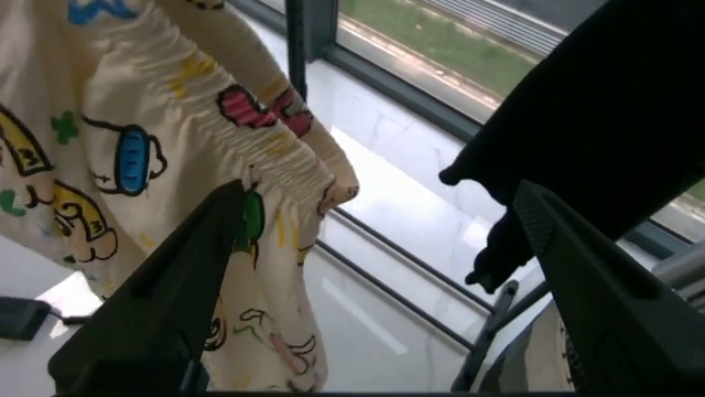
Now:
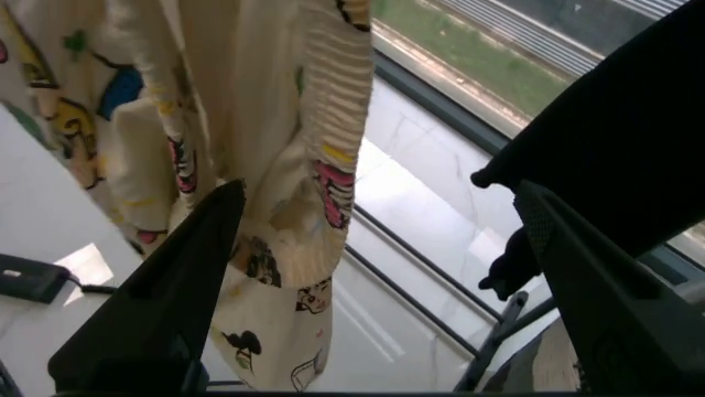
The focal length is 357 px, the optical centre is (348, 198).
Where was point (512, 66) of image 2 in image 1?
[489, 54]
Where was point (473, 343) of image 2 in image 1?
[468, 337]
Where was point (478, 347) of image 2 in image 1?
[473, 341]
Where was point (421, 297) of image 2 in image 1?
[413, 295]
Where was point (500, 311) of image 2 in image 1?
[492, 302]
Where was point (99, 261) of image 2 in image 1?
[85, 290]
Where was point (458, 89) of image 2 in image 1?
[438, 81]
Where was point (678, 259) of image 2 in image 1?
[661, 233]
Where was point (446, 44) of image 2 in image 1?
[423, 37]
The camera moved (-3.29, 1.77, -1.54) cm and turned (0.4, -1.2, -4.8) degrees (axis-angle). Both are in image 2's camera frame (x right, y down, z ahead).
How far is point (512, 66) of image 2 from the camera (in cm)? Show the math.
In image 1: (489, 54)
Lens distortion: small
With the camera's turn undone = (489, 54) rotated by (-0.4, 1.2, 4.8) degrees = (509, 68)
Parallax in x = 509 - 512 = -3 px, too small to triangulate
Depth by eye ≈ 134.7 cm
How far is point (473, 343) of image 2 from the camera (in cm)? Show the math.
In image 1: (468, 337)
Lens distortion: small
With the camera's turn undone = (468, 337) rotated by (-0.4, 1.2, 4.8) degrees = (464, 351)
Parallax in x = 464 - 473 = -9 px, too small to triangulate
Depth by eye ≈ 110.3 cm
